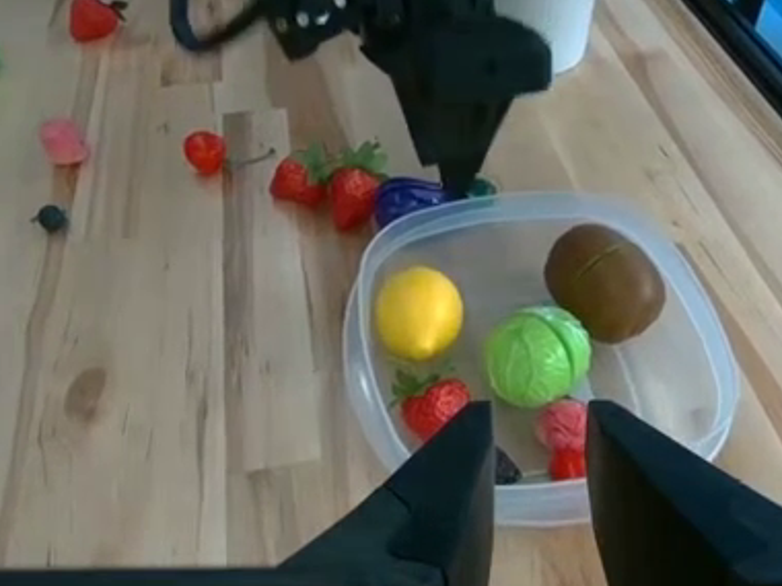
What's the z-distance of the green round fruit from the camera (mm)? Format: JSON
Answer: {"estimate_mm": 307}
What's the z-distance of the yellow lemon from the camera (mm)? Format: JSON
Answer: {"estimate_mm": 311}
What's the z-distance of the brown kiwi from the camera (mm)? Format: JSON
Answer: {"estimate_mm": 318}
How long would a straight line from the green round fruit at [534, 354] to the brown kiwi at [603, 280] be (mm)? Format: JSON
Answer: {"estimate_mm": 49}
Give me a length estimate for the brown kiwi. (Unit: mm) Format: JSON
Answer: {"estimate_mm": 64}
